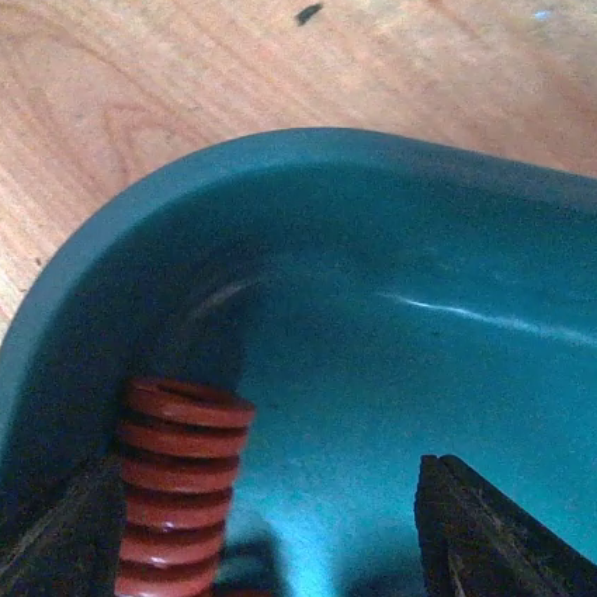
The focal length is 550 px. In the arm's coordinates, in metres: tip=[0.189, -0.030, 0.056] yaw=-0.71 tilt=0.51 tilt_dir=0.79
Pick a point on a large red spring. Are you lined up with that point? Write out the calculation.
Large red spring: pixel (184, 431)
Spot straight below the gripper: (262, 436)
Error right in the image ≈ -0.017 m
Error up in the image ≈ 0.006 m
Image right, in the arm's axes = (cos(yaw), sin(yaw)) = (cos(-0.71), sin(-0.71)) = (0.758, -0.652)
Image up, in the arm's axes = (-sin(yaw), cos(yaw)) = (0.652, 0.758)
Move = error right × image right + error up × image up = -0.017 × (0.758, -0.652) + 0.006 × (0.652, 0.758) = (-0.009, 0.016) m
New position = tip + move = (0.189, -0.030) + (-0.009, 0.016) = (0.180, -0.014) m
Distance to move = √((-0.009)² + 0.016²) = 0.018 m
Lined up (within 0.02 m)? 0.018 < 0.02, so yes
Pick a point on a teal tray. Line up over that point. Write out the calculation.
Teal tray: pixel (405, 298)
Spot straight below the gripper: (262, 436)
Error right in the image ≈ 0.037 m
Error up in the image ≈ 0.035 m
Image right, in the arm's axes = (cos(yaw), sin(yaw)) = (cos(-0.71), sin(-0.71)) = (0.758, -0.652)
Image up, in the arm's axes = (-sin(yaw), cos(yaw)) = (0.652, 0.758)
Move = error right × image right + error up × image up = 0.037 × (0.758, -0.652) + 0.035 × (0.652, 0.758) = (0.051, 0.002) m
New position = tip + move = (0.189, -0.030) + (0.051, 0.002) = (0.240, -0.028) m
Distance to move = √(0.051² + 0.002²) = 0.051 m
Lined up already (within 0.02 m)? 0.051 ≥ 0.02, so no
